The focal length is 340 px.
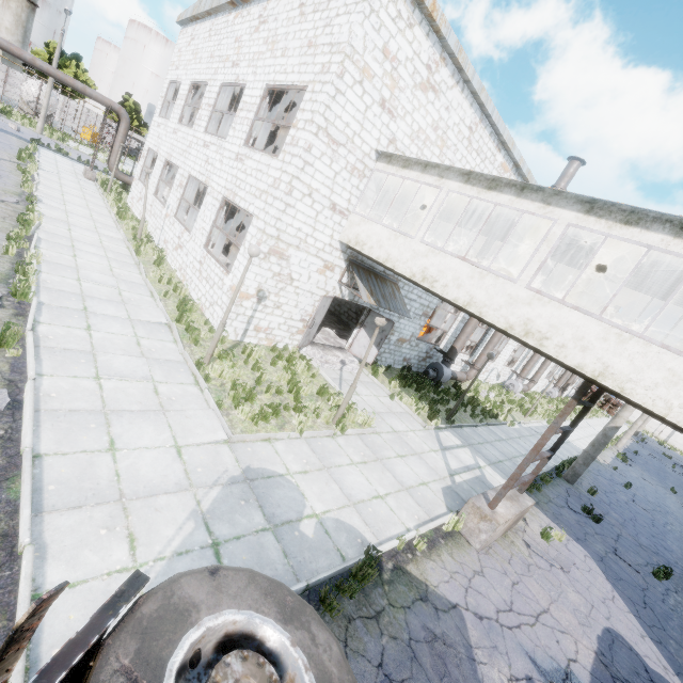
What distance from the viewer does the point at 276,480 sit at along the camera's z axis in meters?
6.62

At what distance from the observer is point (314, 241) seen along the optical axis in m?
11.4

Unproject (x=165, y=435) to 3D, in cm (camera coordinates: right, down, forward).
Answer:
(-323, 174, 628)

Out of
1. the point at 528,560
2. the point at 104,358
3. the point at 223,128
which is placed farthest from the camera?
the point at 223,128

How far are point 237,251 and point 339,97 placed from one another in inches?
536

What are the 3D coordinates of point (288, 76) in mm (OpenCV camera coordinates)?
(-1660, -8336, 10734)

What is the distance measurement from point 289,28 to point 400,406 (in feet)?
44.7

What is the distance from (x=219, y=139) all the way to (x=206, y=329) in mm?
8189

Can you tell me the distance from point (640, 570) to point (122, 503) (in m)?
14.8

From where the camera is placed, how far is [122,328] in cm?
882

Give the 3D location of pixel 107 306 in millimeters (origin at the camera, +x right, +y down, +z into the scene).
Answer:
(-6463, -957, 9422)

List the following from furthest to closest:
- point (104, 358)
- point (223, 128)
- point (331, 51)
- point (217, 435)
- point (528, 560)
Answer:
point (223, 128) → point (331, 51) → point (528, 560) → point (104, 358) → point (217, 435)

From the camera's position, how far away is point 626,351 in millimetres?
6148

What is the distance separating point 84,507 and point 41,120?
42206 mm

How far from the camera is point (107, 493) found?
480cm

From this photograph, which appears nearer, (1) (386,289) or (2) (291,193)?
(2) (291,193)

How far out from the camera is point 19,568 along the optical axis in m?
3.64

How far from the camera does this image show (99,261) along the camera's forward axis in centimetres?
1192

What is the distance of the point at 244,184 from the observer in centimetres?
1165

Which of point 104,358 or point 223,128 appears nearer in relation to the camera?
point 104,358

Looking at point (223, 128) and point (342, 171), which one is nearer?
point (342, 171)

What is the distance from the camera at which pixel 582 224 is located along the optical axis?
22.7 ft

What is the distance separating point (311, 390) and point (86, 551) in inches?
262
